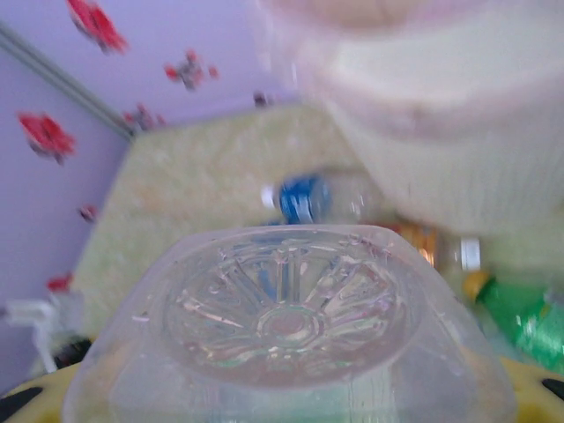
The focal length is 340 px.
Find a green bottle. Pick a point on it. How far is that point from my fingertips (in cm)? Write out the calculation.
Where the fingertips would meet: pixel (291, 346), depth ~ 9.3 cm
Green bottle: pixel (527, 312), depth ~ 28.7 cm
Forward = object depth - fingertip depth = 28.7 - 9.3 = 19.4 cm
Right of the fingertips ~ 20.4 cm
Down from the fingertips ~ 4.8 cm
Total distance = sqrt(forward**2 + right**2 + down**2) = sqrt(19.4**2 + 20.4**2 + 4.8**2) = 28.6 cm
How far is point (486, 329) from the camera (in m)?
0.34
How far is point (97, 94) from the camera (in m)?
0.79
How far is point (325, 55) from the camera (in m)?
0.18
